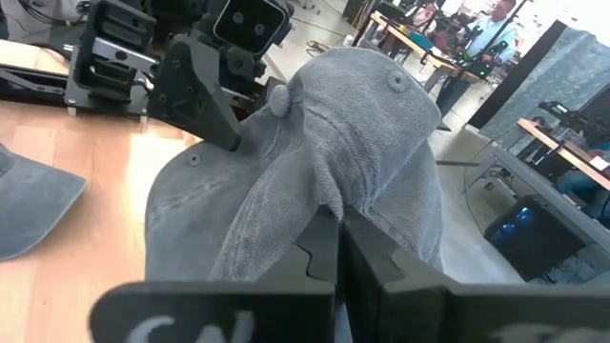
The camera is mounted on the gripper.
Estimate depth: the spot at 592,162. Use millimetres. About 2289 millimetres
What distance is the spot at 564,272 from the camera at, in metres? About 2.418 metres
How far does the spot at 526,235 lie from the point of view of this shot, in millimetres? About 2406 millimetres
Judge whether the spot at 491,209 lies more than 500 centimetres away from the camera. No
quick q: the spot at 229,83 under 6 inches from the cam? No
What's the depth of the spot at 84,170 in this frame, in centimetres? About 44.4 centimetres
